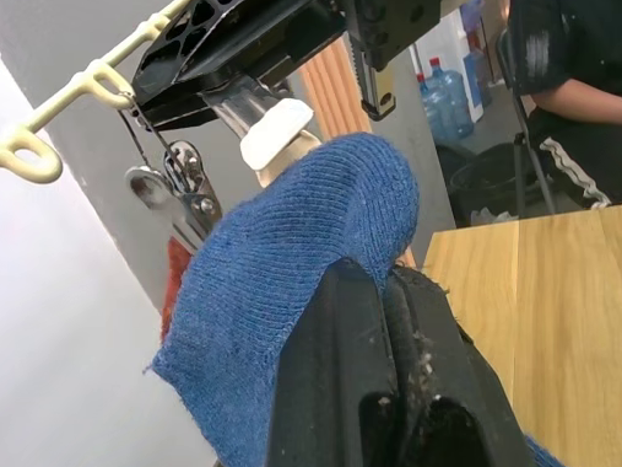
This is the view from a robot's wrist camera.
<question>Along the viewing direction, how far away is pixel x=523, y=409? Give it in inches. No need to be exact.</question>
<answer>14</answer>
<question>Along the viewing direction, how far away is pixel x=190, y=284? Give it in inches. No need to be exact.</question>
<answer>5</answer>
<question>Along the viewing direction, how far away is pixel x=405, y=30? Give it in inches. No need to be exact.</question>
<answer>6</answer>
